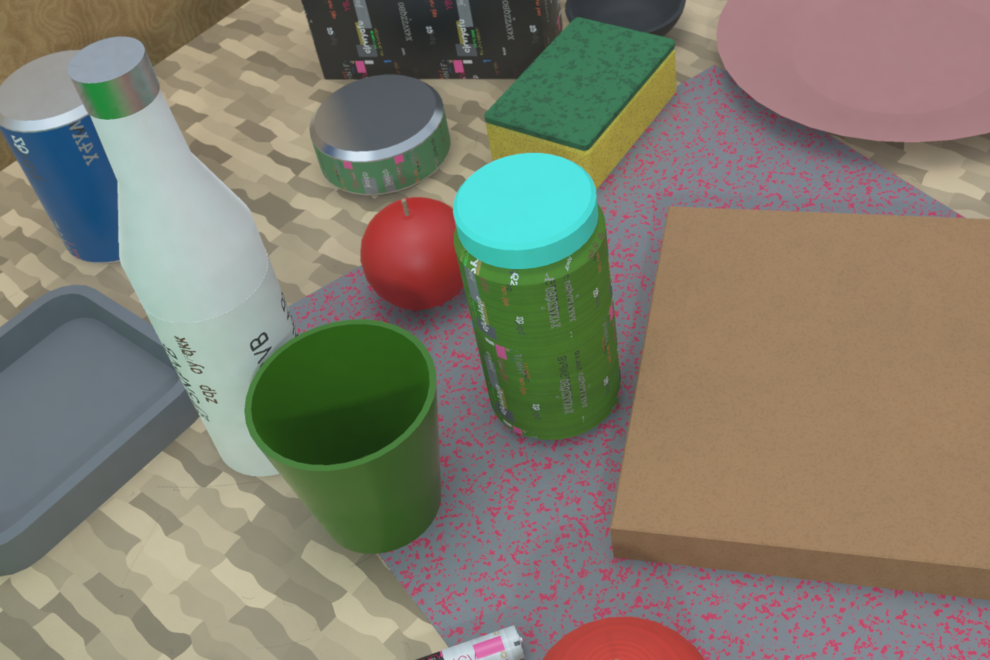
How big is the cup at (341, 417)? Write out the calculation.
Actual span ≈ 10.6 cm
Edge pixels: (337, 321), (347, 548)
Apparent span = sqrt((347 - 337)^2 + (548 - 321)^2) = 227 px
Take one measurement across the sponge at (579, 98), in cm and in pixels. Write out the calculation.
Actual span ≈ 8.1 cm
Edge pixels: (534, 61), (634, 142)
Apparent span = sqrt((634 - 534)^2 + (142 - 61)^2) = 129 px
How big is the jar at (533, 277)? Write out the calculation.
Actual span ≈ 14.1 cm
Edge pixels: (521, 154), (550, 439)
Apparent span = sqrt((550 - 521)^2 + (439 - 154)^2) = 286 px
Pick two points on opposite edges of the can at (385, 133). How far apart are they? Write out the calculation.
Actual span ≈ 8.2 cm
Edge pixels: (314, 149), (446, 120)
Apparent span = sqrt((446 - 314)^2 + (149 - 120)^2) = 135 px
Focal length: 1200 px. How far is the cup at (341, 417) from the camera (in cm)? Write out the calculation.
Distance = focal length * actual span / apparent span = 1200 * 10.6 / 227 = 56.0 cm
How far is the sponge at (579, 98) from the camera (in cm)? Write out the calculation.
Distance = focal length * actual span / apparent span = 1200 * 8.1 / 129 = 75.3 cm
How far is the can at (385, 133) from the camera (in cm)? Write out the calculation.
Distance = focal length * actual span / apparent span = 1200 * 8.2 / 135 = 72.9 cm
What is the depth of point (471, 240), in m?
0.51
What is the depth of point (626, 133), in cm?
72.3
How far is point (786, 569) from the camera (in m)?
0.52
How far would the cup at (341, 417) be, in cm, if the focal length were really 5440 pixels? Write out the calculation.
Distance = focal length * actual span / apparent span = 5440 * 10.6 / 227 = 254.0 cm
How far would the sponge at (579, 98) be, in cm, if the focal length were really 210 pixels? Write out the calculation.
Distance = focal length * actual span / apparent span = 210 * 8.1 / 129 = 13.2 cm
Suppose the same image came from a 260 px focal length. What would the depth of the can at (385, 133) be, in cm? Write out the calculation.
Distance = focal length * actual span / apparent span = 260 * 8.2 / 135 = 15.8 cm
